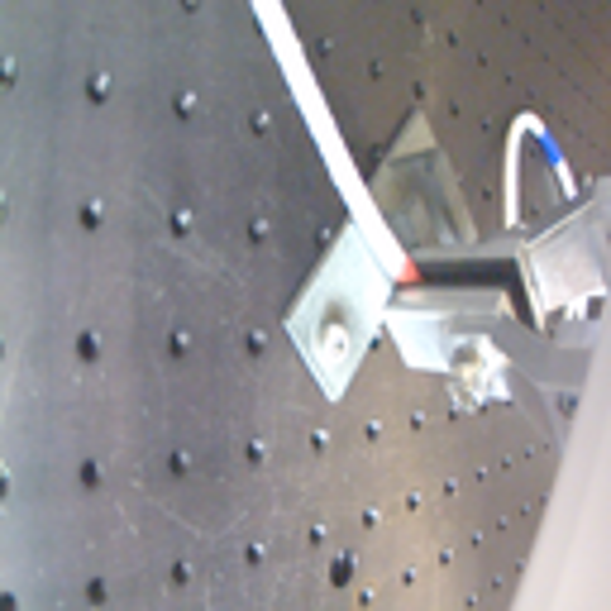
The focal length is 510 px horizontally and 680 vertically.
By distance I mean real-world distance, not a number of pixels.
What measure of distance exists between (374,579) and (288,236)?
3.98 inches

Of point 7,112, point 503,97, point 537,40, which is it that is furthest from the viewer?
point 537,40

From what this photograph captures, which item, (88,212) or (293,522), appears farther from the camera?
(293,522)

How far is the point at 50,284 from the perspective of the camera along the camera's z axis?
0.112 metres

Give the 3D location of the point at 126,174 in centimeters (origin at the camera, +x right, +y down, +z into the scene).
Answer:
(-4.5, -2.6, 12.2)

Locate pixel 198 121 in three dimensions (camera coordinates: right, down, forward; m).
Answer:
(-0.029, -0.039, 0.134)

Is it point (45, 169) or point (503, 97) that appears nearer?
point (45, 169)

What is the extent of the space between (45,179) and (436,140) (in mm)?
147

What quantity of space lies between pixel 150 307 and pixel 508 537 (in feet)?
0.668

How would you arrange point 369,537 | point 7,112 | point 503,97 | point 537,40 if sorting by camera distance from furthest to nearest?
point 537,40 → point 503,97 → point 369,537 → point 7,112

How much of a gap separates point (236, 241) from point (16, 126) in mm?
64

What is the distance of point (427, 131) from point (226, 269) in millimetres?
94

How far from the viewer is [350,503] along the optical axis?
0.171 meters

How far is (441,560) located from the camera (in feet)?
0.685

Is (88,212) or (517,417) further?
(517,417)

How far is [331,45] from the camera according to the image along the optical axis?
162 mm

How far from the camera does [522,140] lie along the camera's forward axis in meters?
0.241

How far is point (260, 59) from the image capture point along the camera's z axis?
14.6 cm

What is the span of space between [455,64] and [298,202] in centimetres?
10.1

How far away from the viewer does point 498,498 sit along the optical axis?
231mm

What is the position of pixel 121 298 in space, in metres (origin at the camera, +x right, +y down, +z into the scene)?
(-0.045, -0.002, 0.123)

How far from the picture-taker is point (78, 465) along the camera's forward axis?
0.116 m

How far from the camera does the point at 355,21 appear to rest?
0.554ft
